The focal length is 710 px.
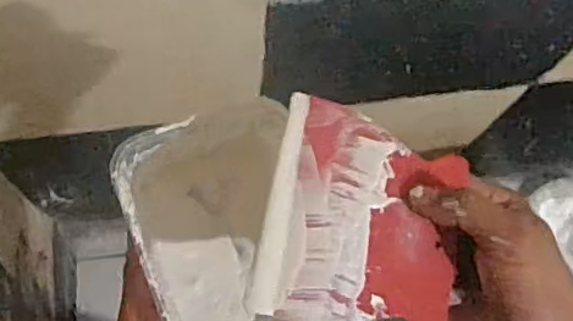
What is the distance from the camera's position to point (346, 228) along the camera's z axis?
380mm

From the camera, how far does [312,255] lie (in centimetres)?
37.3

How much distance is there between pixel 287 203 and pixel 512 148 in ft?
3.871

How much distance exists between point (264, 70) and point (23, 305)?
57.3 centimetres

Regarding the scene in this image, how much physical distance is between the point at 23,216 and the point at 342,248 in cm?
89.4

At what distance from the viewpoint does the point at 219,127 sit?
18.12 inches

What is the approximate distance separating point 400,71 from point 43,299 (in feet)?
2.339

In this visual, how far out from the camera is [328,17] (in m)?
0.803

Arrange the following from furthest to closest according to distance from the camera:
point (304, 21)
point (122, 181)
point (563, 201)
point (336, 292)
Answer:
1. point (563, 201)
2. point (304, 21)
3. point (122, 181)
4. point (336, 292)

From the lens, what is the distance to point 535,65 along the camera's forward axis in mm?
960

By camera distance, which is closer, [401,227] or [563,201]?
[401,227]

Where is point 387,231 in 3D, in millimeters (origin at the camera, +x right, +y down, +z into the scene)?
(54, 38, 386)

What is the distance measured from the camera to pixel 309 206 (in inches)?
14.90

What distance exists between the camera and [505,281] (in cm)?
37.5

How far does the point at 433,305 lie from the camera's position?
38.3 centimetres

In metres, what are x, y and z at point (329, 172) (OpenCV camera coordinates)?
(0.023, 0.007, 0.387)

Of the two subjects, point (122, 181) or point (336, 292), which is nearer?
point (336, 292)

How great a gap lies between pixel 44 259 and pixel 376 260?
96.4 cm

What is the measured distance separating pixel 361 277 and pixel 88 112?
639 millimetres

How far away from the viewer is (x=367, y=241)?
1.252 feet

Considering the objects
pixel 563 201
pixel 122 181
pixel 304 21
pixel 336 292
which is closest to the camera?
pixel 336 292

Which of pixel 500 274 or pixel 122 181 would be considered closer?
pixel 500 274

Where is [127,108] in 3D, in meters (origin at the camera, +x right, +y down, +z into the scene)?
(-0.208, -0.069, 0.915)
